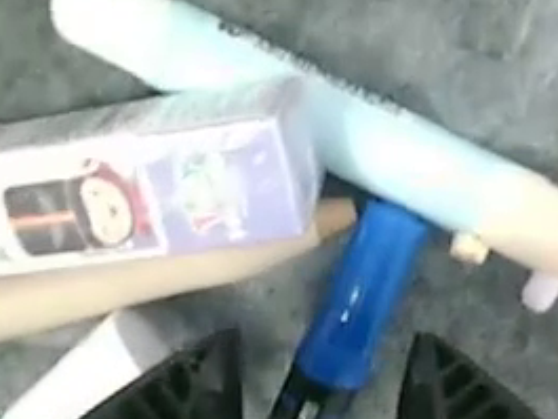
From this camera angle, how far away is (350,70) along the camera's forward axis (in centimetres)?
13.6

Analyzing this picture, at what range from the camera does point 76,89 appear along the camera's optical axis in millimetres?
139

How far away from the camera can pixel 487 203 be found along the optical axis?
128 mm

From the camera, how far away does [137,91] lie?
0.14 metres

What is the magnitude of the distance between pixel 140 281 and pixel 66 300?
11 millimetres

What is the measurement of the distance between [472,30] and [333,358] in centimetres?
5.1

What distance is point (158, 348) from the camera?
5.42 inches

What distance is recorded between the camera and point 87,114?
133mm

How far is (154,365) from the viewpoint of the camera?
0.13 metres

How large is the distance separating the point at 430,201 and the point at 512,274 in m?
0.02

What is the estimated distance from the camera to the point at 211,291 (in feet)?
0.47

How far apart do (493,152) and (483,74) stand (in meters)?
0.01

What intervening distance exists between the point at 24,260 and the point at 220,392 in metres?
0.03

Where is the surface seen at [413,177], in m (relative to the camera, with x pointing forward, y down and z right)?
(0.129, -0.004, 0.018)

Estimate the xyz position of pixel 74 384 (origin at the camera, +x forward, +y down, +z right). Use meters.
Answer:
(0.131, 0.024, -0.028)

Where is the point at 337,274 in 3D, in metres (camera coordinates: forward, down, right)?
(0.135, 0.009, 0.008)

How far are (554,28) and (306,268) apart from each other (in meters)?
0.05

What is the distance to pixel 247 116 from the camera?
0.12 m
